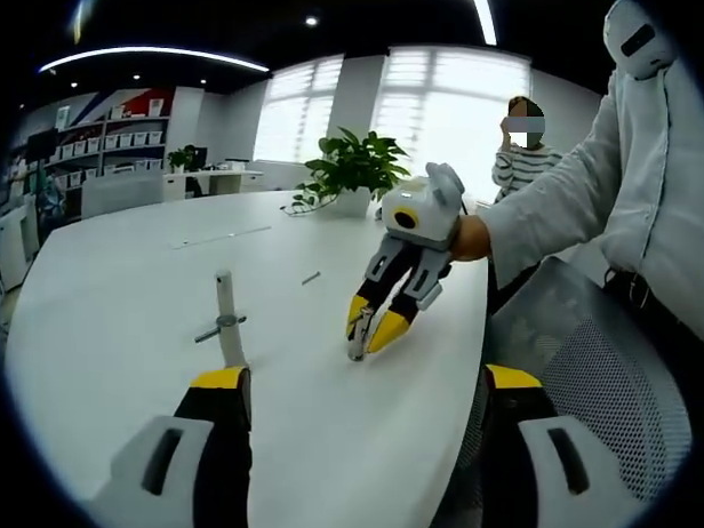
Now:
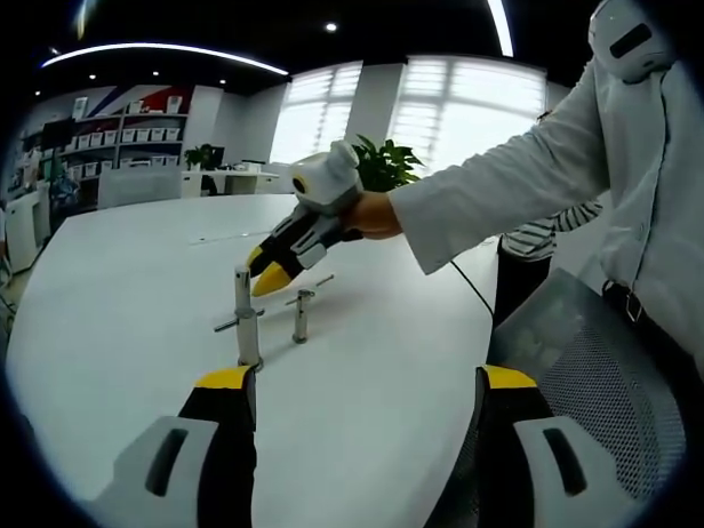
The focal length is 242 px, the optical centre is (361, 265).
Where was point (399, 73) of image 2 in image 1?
[381, 65]
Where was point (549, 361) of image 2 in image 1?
[545, 349]
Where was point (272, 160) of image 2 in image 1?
[256, 158]
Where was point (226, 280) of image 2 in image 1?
[209, 285]
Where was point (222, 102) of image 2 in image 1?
[203, 102]
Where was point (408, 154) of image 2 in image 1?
[392, 145]
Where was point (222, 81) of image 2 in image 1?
[202, 81]
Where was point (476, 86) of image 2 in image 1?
[459, 75]
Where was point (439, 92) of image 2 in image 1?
[422, 82]
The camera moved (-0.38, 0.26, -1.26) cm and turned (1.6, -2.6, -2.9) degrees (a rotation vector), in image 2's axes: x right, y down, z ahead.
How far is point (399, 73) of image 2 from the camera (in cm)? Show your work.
Match in image 1: (381, 65)
Lens distortion: too large to triangulate
Depth ≈ 229.6 cm
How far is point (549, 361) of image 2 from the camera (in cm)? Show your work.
Match in image 1: (545, 349)
Lens distortion: too large to triangulate
Depth ≈ 21.2 cm
